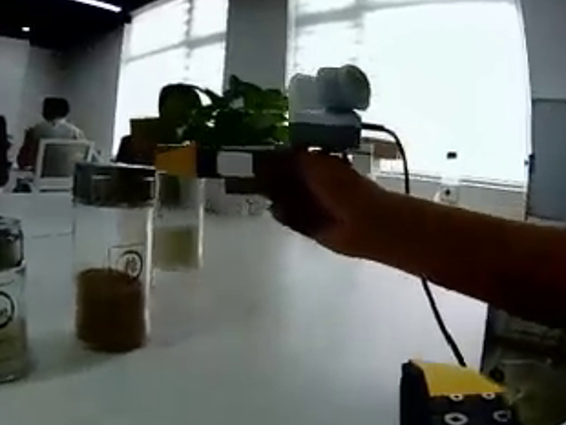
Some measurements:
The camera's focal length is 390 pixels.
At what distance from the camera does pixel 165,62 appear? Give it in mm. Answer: The camera is 3572 millimetres from pixel 165,62.
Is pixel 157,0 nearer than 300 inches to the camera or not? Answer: Yes.
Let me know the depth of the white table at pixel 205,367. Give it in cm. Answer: It's 22.7 centimetres away.
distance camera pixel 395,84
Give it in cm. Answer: It's roughly 237.5 centimetres from the lens.
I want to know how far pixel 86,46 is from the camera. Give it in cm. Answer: The depth is 437.6 centimetres.
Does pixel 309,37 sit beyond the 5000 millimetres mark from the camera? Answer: No.
